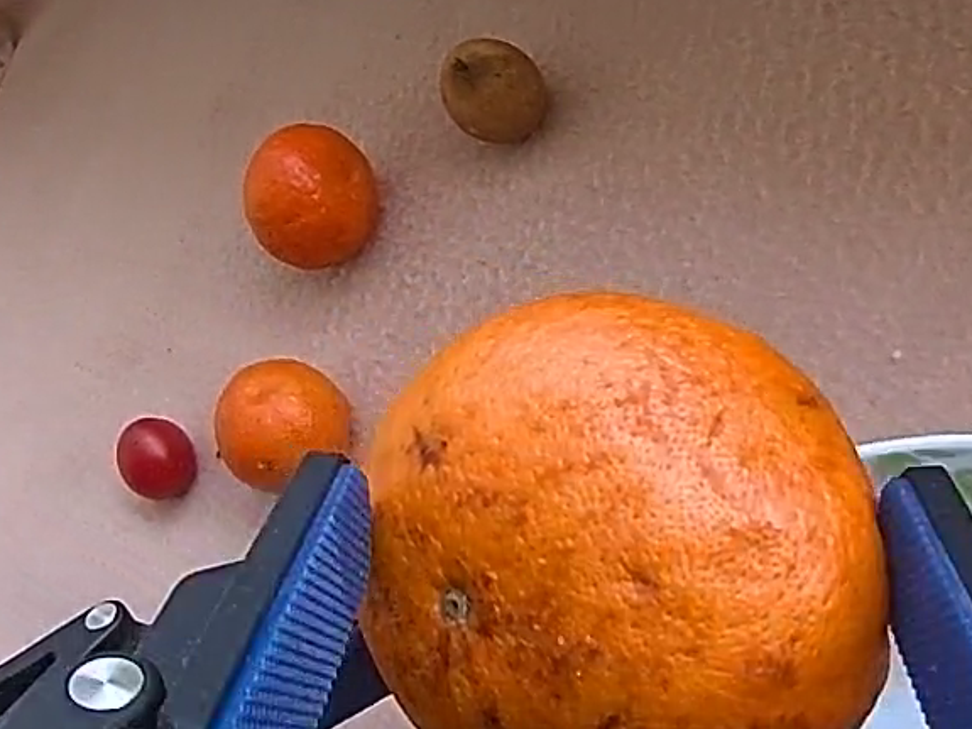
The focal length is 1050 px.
(1) Pick the item nearer the photo's right edge: the red tomato located at (158, 459) or the smooth orange located at (308, 191)?
Solution: the smooth orange
(2) If you moved straight from the lens to each object at the same pace, which trip, to the speckled large orange located at (626, 557) or the smooth orange located at (308, 191), would be slower?
Solution: the smooth orange
(3) Interpolating halfway from the speckled large orange located at (626, 557) toward the smooth orange located at (308, 191), is the new point to the right or left of where you started?
Solution: left
(4) A gripper starting at the camera moves straight at a fixed speed. Which of the red tomato located at (158, 459) or the speckled large orange located at (626, 557) takes more time to reach?
Solution: the red tomato
(5) If this photo were mirrored horizontally, which would appear on the right, the red tomato located at (158, 459) or the speckled large orange located at (626, 557)?
Solution: the red tomato
